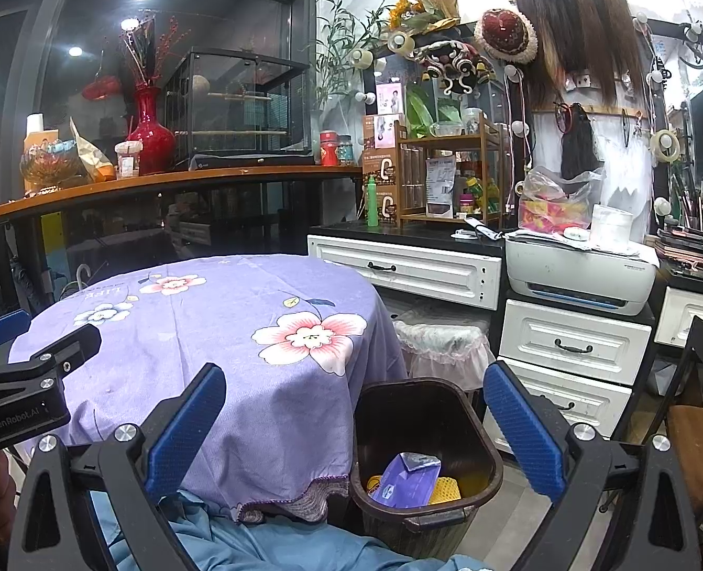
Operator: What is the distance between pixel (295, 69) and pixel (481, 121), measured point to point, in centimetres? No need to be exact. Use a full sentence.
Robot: The Euclidean distance from pixel (295, 69) to pixel (481, 121) measures 95cm.
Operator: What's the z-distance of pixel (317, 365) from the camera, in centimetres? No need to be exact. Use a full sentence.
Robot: The depth at pixel (317, 365) is 36cm.
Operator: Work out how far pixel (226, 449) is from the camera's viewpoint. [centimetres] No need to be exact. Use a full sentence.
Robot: The depth of pixel (226, 449) is 27cm.
